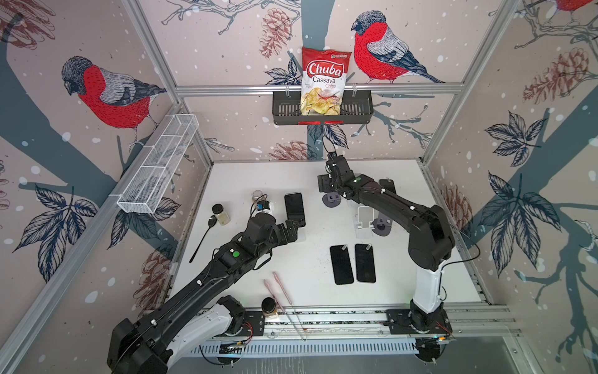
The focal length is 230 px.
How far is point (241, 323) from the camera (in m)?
0.68
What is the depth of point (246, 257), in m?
0.54
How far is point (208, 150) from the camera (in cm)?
122.2
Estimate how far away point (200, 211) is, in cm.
105.2
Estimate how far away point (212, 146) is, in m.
1.21
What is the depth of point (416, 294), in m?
0.65
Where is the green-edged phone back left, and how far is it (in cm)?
(294, 205), 89.9 cm
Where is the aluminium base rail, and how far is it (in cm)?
(362, 324), 75.8 cm
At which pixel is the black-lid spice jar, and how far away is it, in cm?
(222, 218), 94.3 cm
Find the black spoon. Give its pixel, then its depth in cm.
(212, 220), 99.4 cm
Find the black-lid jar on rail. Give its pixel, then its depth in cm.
(268, 305), 69.4 cm
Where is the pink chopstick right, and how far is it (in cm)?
(291, 305), 76.9 cm
